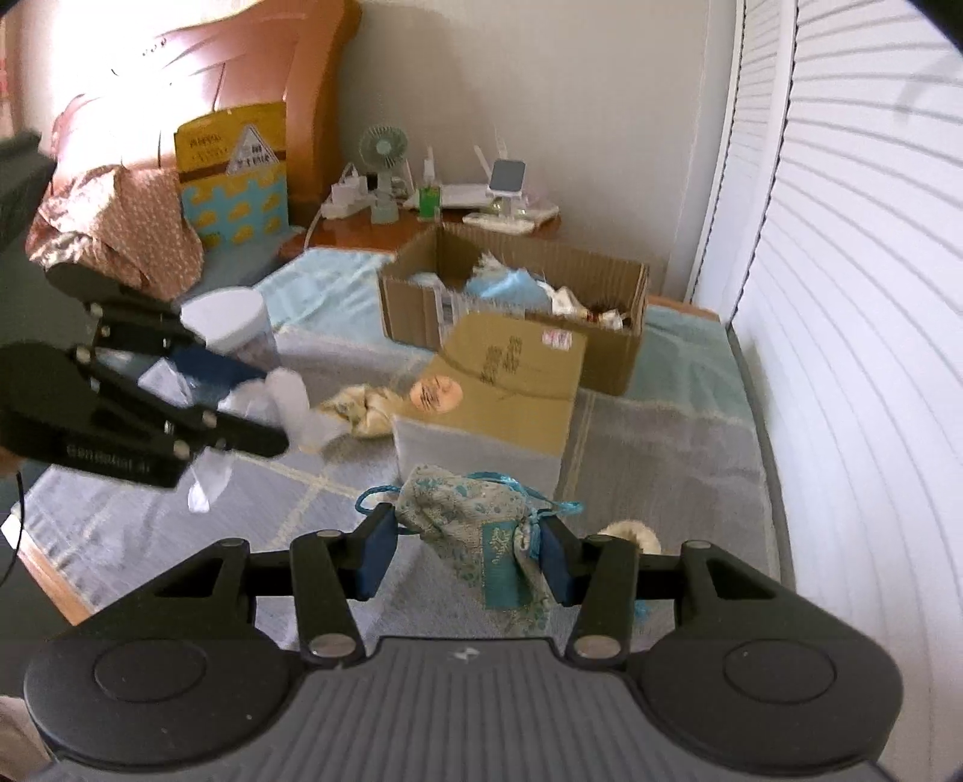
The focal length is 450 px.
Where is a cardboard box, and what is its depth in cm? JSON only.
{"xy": [493, 403], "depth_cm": 25.2}
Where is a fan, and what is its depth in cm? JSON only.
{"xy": [383, 148], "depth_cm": 77.6}
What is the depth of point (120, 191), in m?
0.65
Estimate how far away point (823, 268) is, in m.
0.26
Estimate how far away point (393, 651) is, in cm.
5.3
